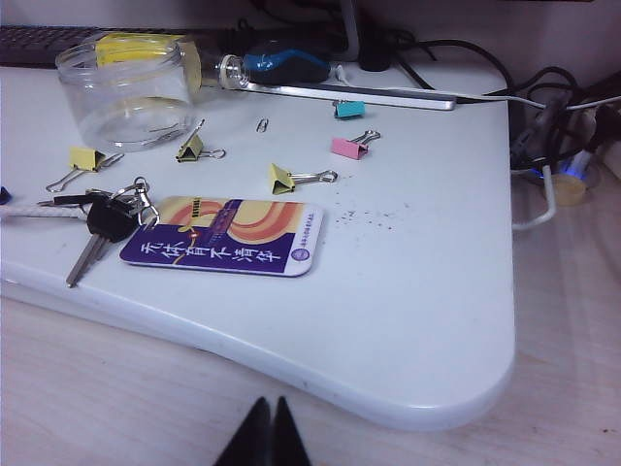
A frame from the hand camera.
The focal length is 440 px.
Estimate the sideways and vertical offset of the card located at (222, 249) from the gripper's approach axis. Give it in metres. 0.048 left; 0.059 down
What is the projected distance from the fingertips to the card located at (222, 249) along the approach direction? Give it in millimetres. 147
